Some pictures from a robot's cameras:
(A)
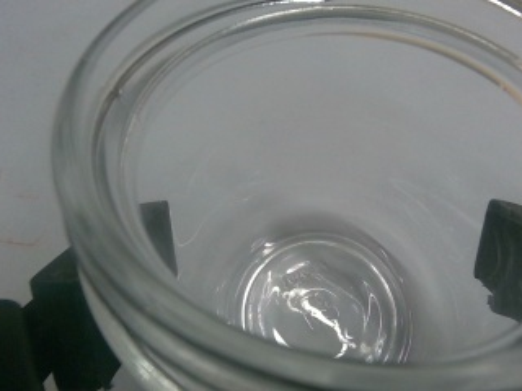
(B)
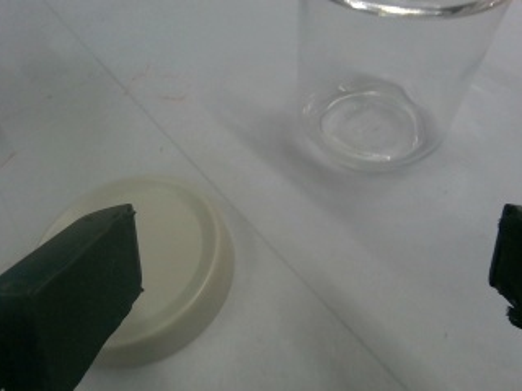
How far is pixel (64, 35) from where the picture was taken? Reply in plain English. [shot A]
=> It's roughly 9.6 inches from the lens.
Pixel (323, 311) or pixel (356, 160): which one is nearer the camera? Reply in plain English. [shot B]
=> Going with pixel (323, 311).
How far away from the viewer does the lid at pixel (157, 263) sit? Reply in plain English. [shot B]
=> Somewhere near 5.8 inches.
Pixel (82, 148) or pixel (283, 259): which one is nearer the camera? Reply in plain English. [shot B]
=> pixel (283, 259)
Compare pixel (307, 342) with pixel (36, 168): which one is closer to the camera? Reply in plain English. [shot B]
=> Pixel (307, 342) is closer.
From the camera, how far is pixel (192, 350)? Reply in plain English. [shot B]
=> Its depth is about 5.6 inches.
